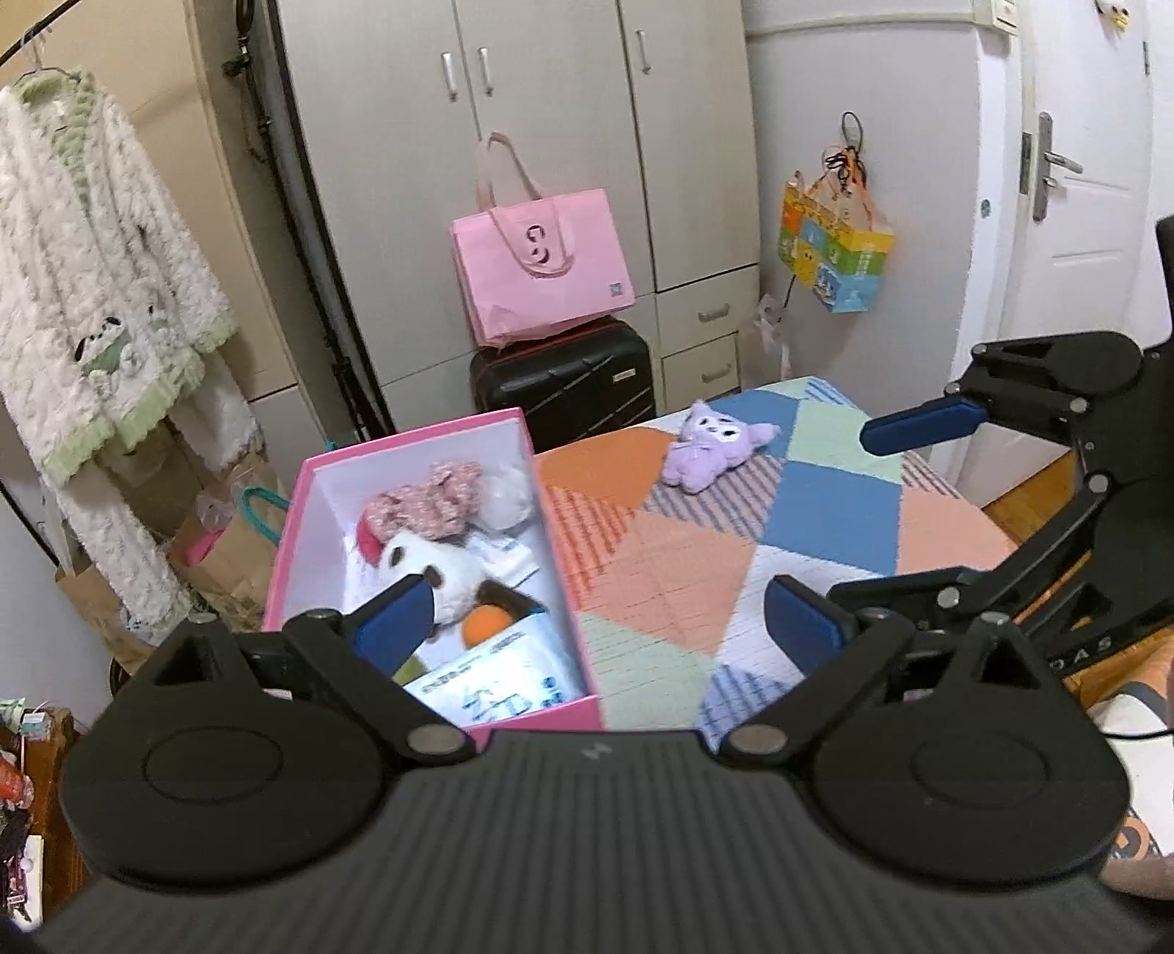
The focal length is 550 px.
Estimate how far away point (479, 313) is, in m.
0.990
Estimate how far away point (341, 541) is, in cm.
48.3
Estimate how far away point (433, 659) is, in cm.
39.4
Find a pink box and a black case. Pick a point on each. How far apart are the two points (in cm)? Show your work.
Pink box: at (320, 568), depth ≈ 41.5 cm
Black case: at (585, 382), depth ≈ 105.4 cm
Offset across the image ≈ 31.7 cm
Depth offset = 105.4 - 41.5 = 63.9 cm
Straight-line distance = sqrt(offset across the image^2 + depth offset^2) = sqrt(31.7^2 + 63.9^2) = 71.3 cm
